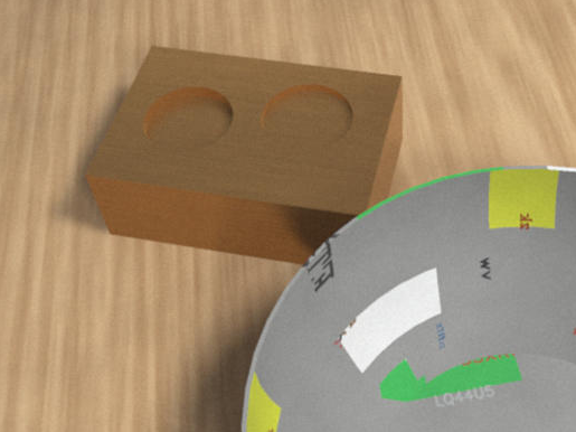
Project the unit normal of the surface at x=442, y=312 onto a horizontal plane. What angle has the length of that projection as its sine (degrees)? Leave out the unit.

54

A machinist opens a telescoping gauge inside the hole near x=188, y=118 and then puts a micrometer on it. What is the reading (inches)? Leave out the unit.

1.3

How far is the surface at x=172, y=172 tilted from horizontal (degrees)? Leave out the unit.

0

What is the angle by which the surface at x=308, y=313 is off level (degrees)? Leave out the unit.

77

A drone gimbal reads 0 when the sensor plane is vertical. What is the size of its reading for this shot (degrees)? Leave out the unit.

52

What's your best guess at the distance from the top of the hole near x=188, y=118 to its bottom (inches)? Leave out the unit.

0.2

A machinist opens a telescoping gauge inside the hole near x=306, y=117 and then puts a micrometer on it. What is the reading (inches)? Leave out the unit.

1.4

